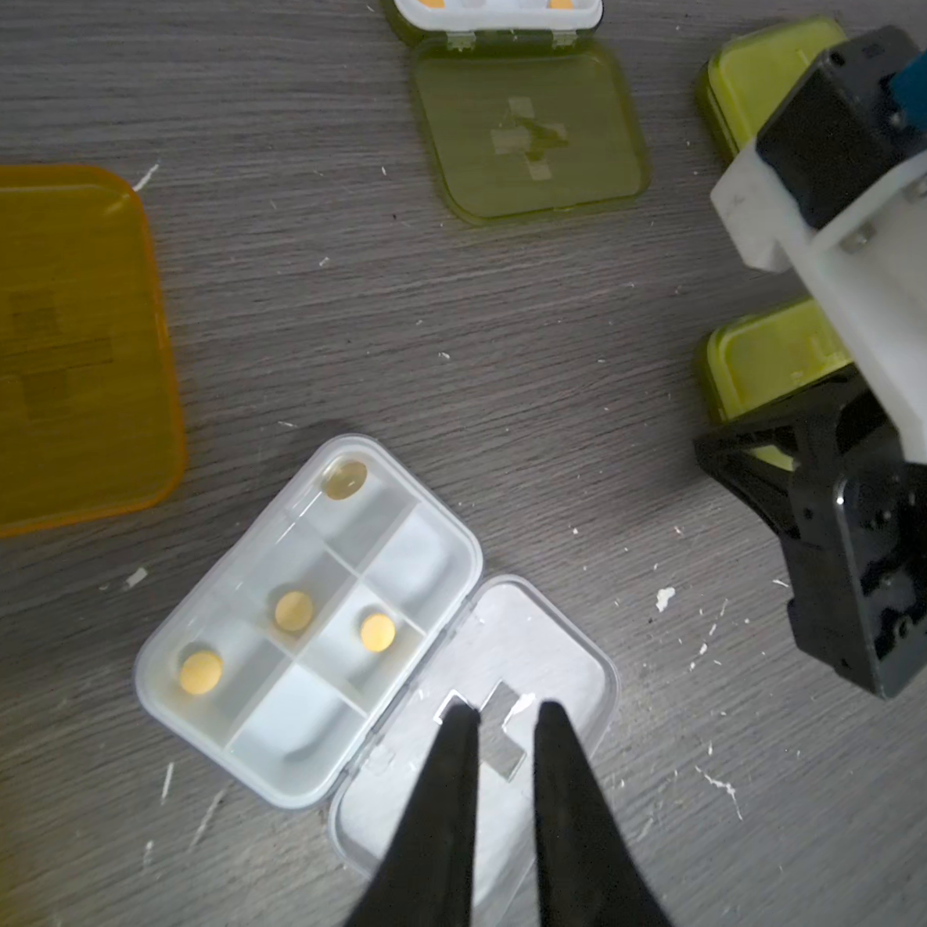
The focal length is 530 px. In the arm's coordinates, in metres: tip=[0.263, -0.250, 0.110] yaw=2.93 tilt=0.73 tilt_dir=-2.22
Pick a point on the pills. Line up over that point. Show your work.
Pills: at (377, 630)
Where the gripper would land: (400, 648)
Error right in the picture ≈ -0.008 m
Error up in the picture ≈ 0.005 m
Picture right, in the arm's axes = (cos(yaw), sin(yaw)) = (cos(2.93), sin(2.93)) = (-0.978, 0.210)
Picture up, in the arm's axes = (-sin(yaw), cos(yaw)) = (-0.210, -0.978)
Move = error right × picture right + error up × picture up = -0.008 × (-0.978, 0.210) + 0.005 × (-0.210, -0.978) = (0.007, -0.007) m
Target = tip + move = (0.263, -0.250) + (0.007, -0.007) = (0.270, -0.257) m
Length of the move = √(0.007² + (-0.007)²) = 0.010 m
Lined up before the move (within 0.02 m)? 0.010 < 0.02, so yes
